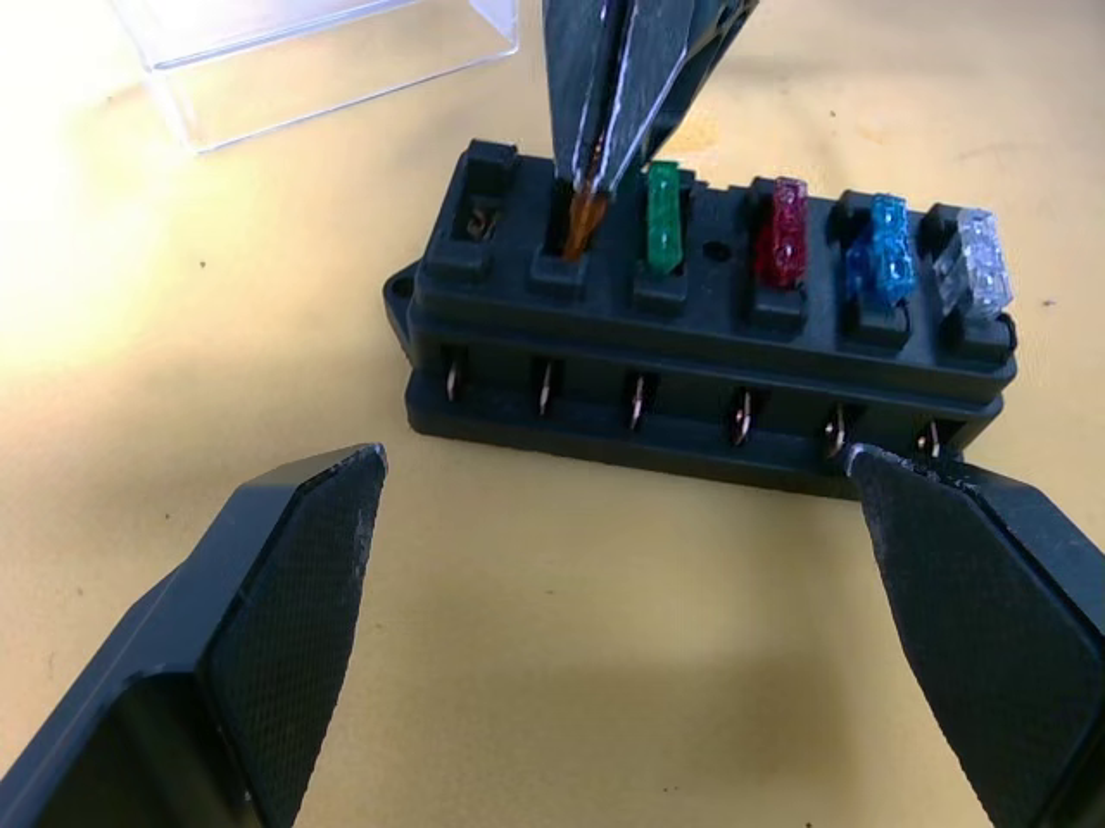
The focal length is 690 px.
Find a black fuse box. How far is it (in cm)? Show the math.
Pixel: (703, 371)
Edges: (392, 277), (1014, 370)
Span in the image = √((1014 - 392)² + (370 - 277)²) = 629 px
Physical span ≈ 10.7 cm
Depth = focal length × physical span / span in the image = 690 × 10.7 / 629 = 11.7 cm
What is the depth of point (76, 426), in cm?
12.2
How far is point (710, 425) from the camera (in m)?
0.12
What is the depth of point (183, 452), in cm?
11.9
